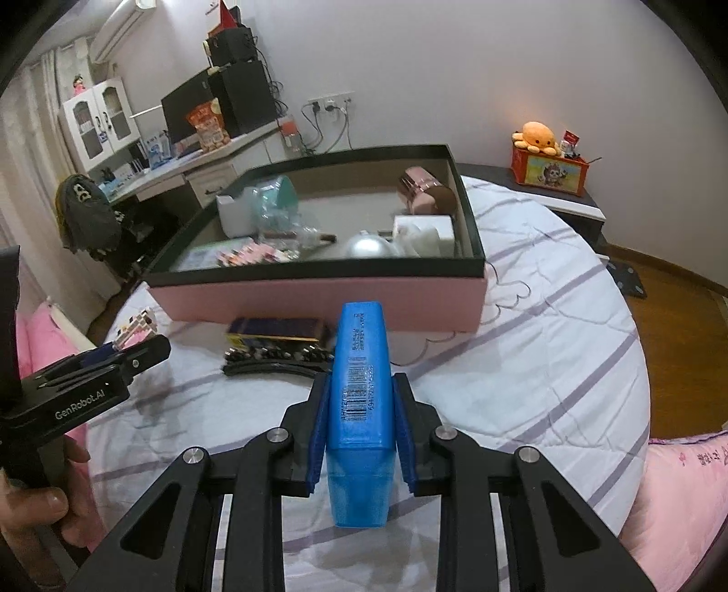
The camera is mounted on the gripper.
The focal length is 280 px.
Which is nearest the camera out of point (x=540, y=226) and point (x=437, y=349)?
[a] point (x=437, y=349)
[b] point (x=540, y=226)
[a] point (x=437, y=349)
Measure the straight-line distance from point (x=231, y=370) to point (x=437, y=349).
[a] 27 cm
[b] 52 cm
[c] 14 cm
[c] 14 cm
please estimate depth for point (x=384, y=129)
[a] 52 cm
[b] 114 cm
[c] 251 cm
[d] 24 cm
[b] 114 cm
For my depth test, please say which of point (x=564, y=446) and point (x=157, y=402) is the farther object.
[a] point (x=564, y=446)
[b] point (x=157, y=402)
[b] point (x=157, y=402)
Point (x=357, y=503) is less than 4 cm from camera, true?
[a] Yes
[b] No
[b] No
